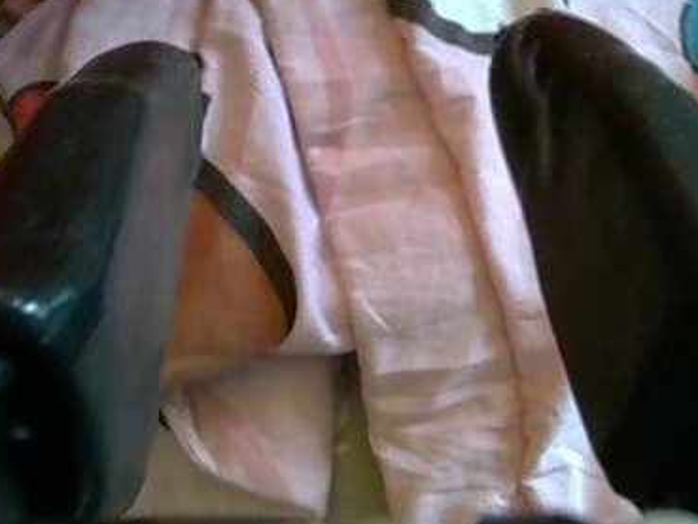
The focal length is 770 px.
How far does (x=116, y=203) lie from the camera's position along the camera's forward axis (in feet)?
0.208

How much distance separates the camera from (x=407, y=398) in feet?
0.930

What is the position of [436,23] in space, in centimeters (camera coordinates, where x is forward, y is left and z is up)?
(28.3, -3.3, 9.1)

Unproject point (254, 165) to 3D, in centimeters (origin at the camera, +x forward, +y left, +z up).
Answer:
(26.4, 3.4, 3.4)

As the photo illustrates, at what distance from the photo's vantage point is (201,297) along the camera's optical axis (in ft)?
0.868

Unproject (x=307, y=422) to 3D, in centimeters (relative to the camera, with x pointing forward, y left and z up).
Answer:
(30.0, 1.7, -6.2)

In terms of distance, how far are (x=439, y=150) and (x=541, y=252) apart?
19.3 centimetres

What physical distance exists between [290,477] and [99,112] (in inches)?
9.92

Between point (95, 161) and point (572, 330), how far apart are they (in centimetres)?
5.2

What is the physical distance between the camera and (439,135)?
0.912 feet

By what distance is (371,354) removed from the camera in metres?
0.277

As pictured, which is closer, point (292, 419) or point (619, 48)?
point (619, 48)

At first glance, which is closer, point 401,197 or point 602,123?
point 602,123

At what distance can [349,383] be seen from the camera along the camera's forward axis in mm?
300

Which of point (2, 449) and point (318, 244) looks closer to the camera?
point (2, 449)

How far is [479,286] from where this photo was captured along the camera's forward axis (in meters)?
0.275

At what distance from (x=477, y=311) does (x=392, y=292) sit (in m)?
0.032

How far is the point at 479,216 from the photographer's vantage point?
274 millimetres

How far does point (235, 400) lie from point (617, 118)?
0.815ft

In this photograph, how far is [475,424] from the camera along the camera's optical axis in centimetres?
28.3

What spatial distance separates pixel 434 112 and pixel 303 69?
51 millimetres
